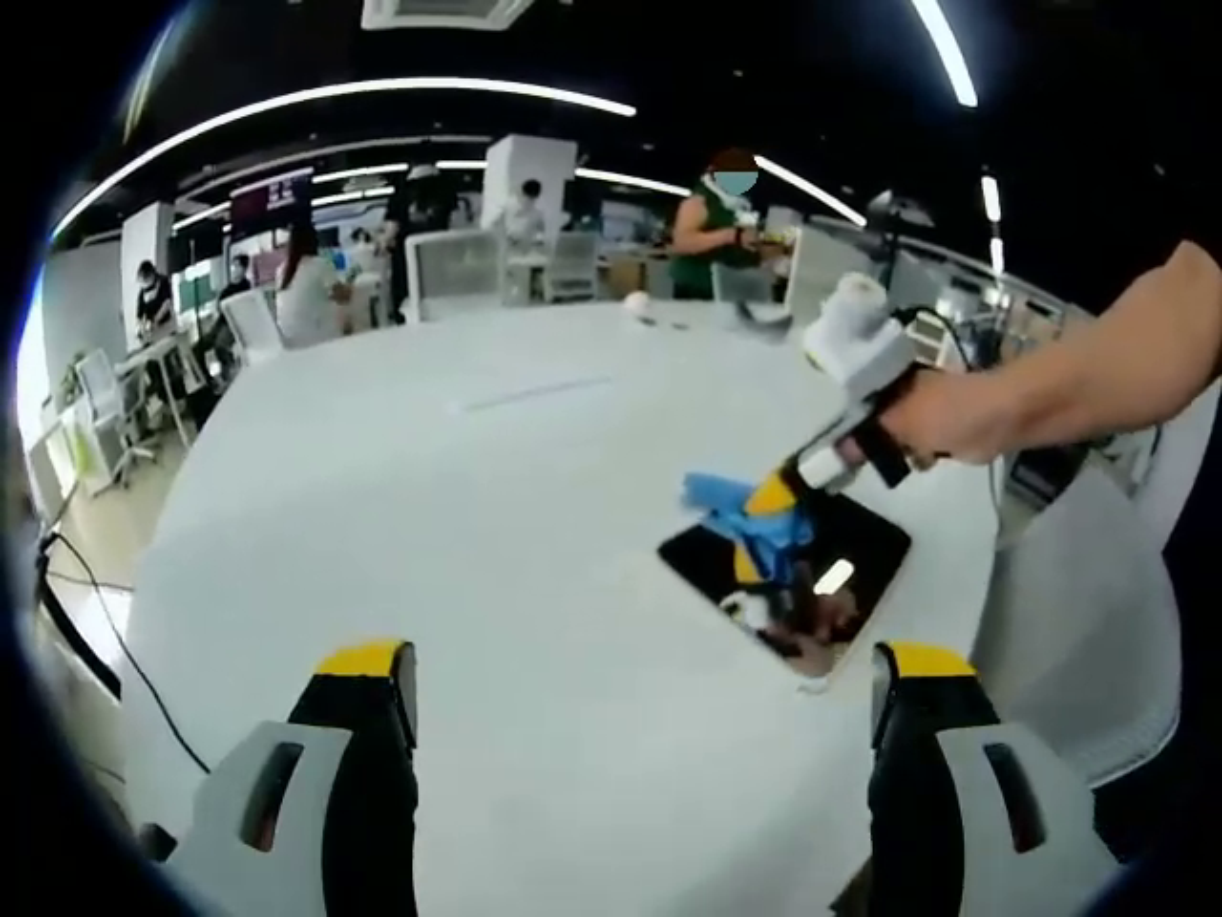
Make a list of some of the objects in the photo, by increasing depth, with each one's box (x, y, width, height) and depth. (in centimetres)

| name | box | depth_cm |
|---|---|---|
| black tablet | [659, 495, 252, 181] | 31.8 |
| white desk | [124, 304, 873, 613] | 35.7 |
| white chair | [785, 227, 86, 96] | 120.2 |
| white chair | [403, 229, 103, 94] | 146.3 |
| white chair | [712, 262, 61, 44] | 163.9 |
| white desk | [506, 250, 44, 19] | 267.2 |
| white chair | [542, 231, 56, 71] | 287.5 |

